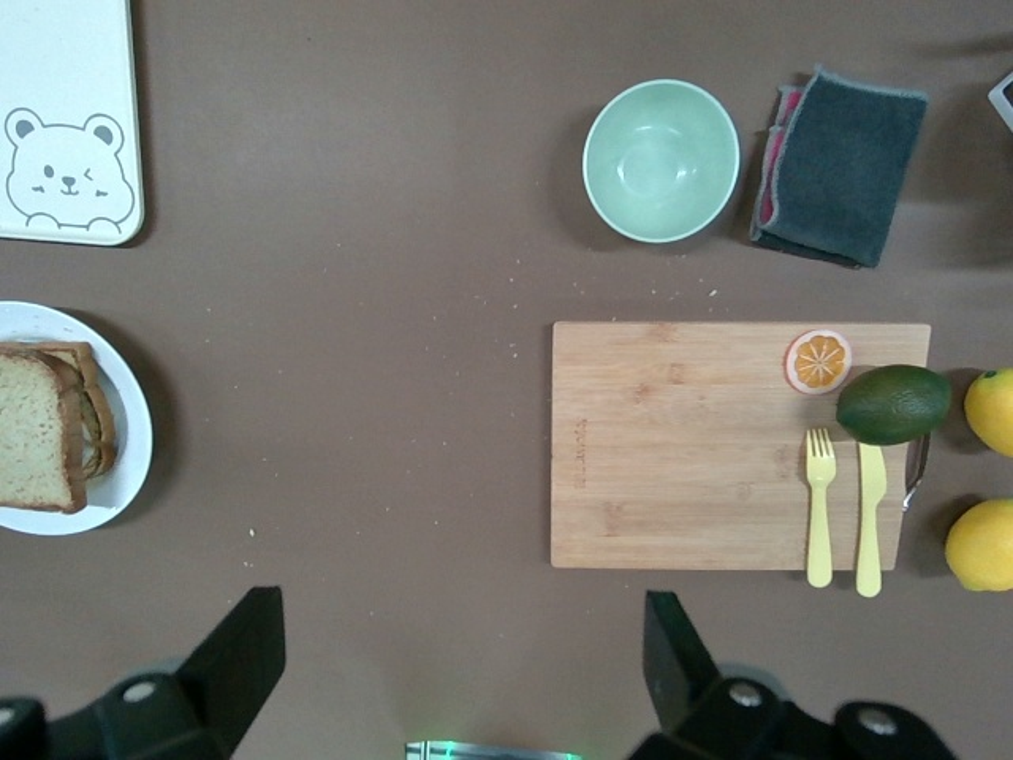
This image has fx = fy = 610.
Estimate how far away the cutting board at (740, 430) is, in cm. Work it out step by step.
Physical size ≈ 23.6 cm
Edges: (740, 323), (740, 569)
Size in the image = 569 - 323 = 246 px
Distance = focal length * physical size / size in the image = 610 * 23.6 / 246 = 58.5 cm
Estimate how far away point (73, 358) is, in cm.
54.7
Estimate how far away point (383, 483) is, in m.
0.599
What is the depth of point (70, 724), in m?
0.105
